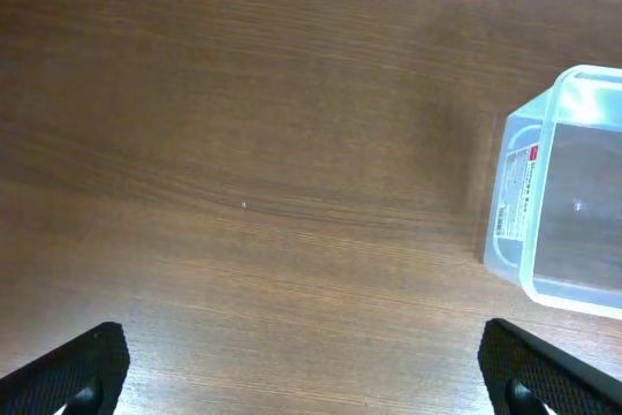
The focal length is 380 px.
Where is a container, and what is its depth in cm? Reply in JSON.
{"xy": [579, 246], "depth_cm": 37.6}
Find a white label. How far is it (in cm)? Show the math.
Pixel: (514, 203)
Endpoints: (509, 239), (522, 149)
Apparent size = √((522 - 509)² + (239 - 149)²) = 91 px
Physical size ≈ 7.8 cm
Distance from the camera = focal length × physical size / apparent size = 380 × 7.8 / 91 = 32.6 cm
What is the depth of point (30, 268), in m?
0.397
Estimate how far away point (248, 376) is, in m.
0.388
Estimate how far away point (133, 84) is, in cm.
39.7
